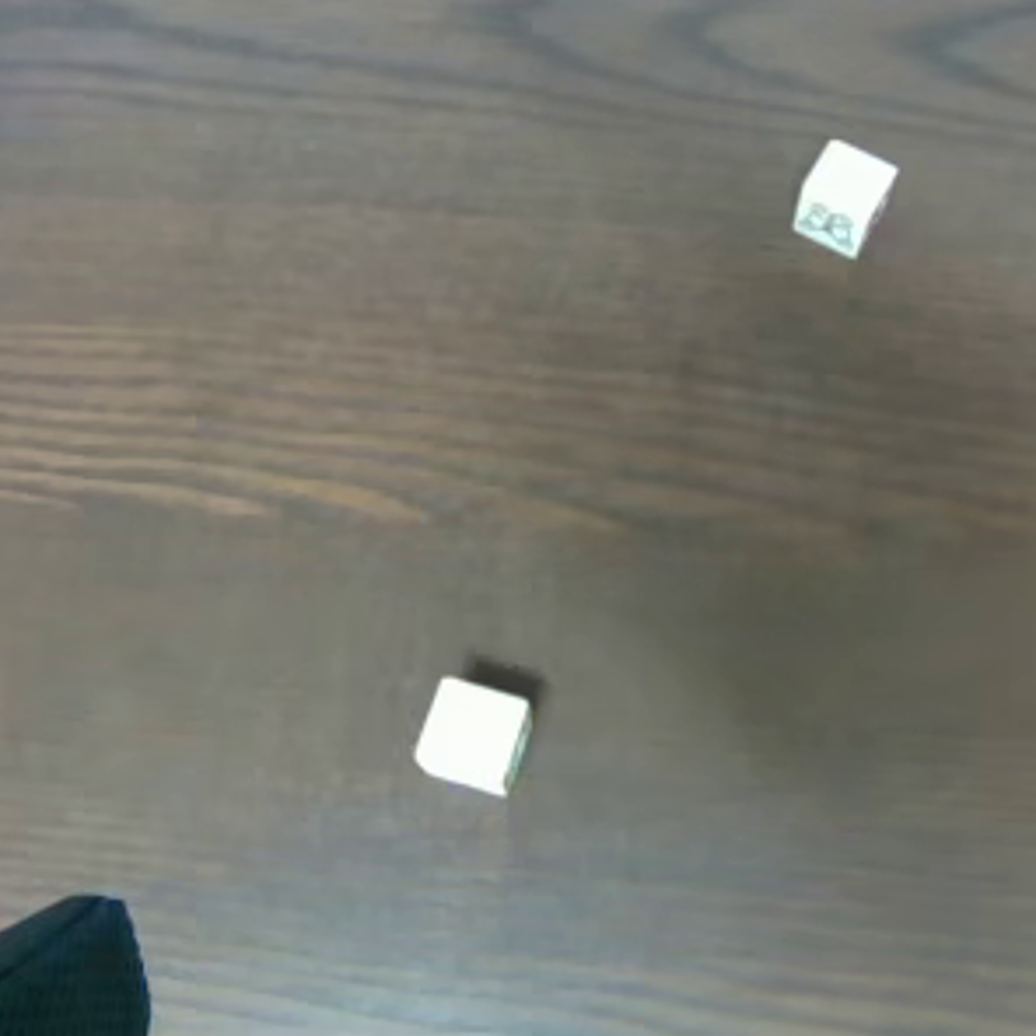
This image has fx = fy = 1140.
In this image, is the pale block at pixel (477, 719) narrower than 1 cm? no
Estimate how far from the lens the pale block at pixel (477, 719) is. I'd say 38.3 cm.
